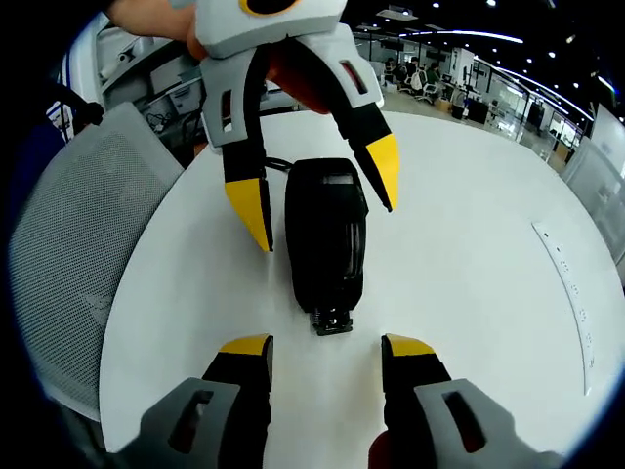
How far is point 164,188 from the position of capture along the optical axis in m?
0.28

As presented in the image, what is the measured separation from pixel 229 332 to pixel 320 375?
0.07 m

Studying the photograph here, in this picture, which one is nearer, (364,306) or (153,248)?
(364,306)

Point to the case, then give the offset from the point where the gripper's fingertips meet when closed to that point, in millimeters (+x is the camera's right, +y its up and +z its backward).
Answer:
(327,235), offset (0, 64, 18)

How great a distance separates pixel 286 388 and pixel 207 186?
0.27 metres

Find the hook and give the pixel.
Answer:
(332, 320)

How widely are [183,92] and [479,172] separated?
5.162ft

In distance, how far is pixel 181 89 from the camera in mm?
851

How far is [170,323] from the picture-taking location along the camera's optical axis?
0.13m

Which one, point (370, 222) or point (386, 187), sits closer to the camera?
point (386, 187)

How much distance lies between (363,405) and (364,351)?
0.04 m

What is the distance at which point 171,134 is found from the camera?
2.839 feet

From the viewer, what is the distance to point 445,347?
0.12m

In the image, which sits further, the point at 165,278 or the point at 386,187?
the point at 165,278

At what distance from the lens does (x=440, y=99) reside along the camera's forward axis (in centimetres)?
300.7

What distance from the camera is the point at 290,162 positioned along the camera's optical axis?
282 mm

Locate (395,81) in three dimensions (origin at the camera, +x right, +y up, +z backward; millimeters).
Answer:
(1924, 4076, -3939)

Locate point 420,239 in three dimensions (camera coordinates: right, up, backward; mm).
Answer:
(96, 0, -182)

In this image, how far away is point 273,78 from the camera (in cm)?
10.4

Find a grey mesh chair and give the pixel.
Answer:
(68,245)
